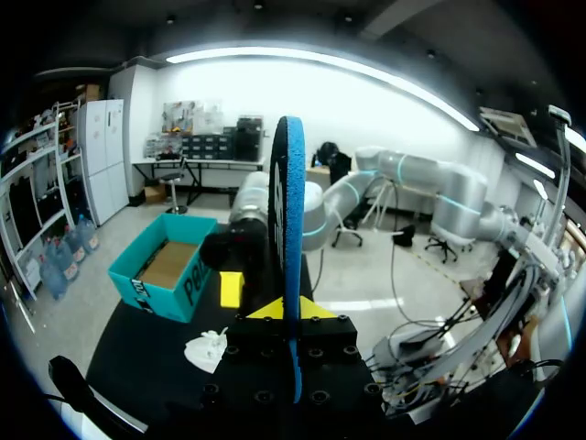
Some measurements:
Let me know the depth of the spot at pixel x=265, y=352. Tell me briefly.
Roughly 0.07 m.
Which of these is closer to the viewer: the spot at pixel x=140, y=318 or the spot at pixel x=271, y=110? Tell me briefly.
The spot at pixel x=140, y=318, it seems.
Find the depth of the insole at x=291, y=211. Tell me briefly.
0.07 m, roughly.
